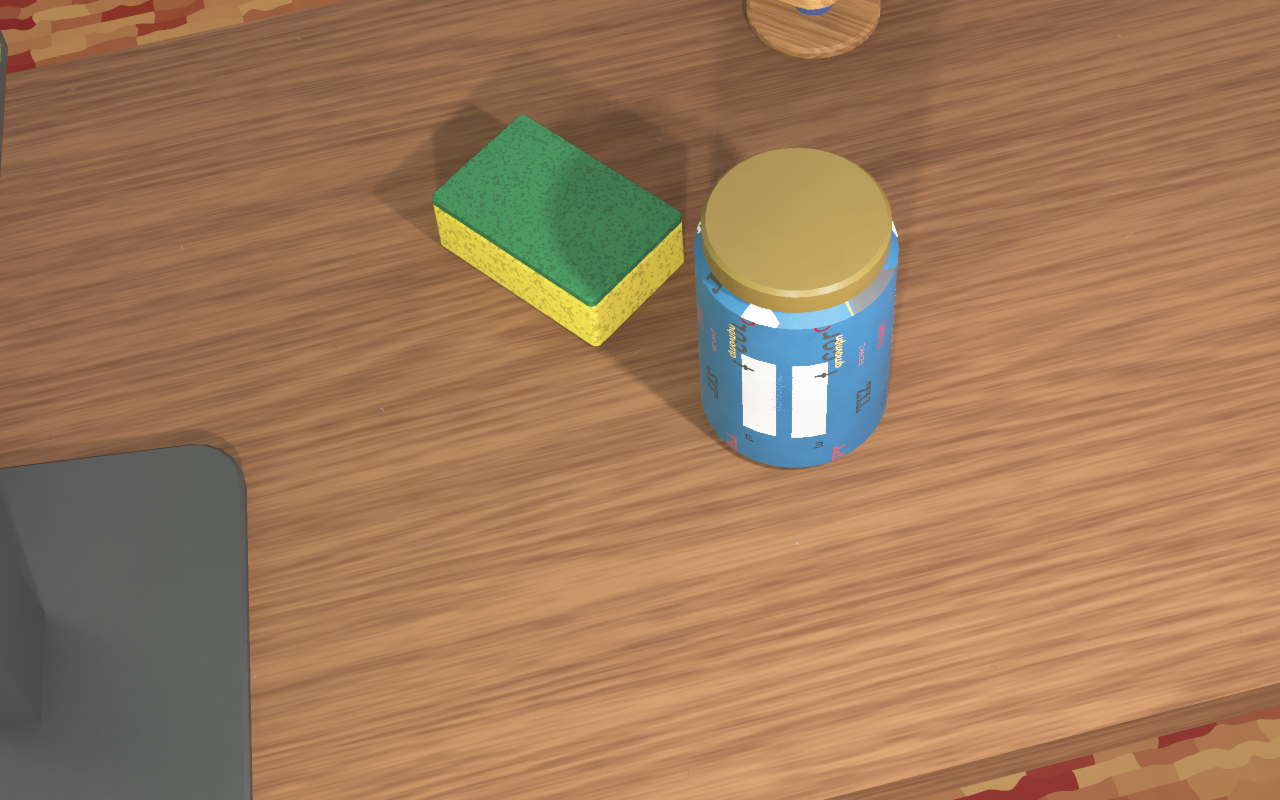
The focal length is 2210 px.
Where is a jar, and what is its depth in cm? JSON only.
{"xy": [795, 305], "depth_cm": 92.2}
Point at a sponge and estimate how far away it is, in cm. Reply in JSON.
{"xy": [559, 229], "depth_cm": 106.4}
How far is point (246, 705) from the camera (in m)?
0.96
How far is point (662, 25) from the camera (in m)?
1.19
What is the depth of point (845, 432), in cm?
100.7
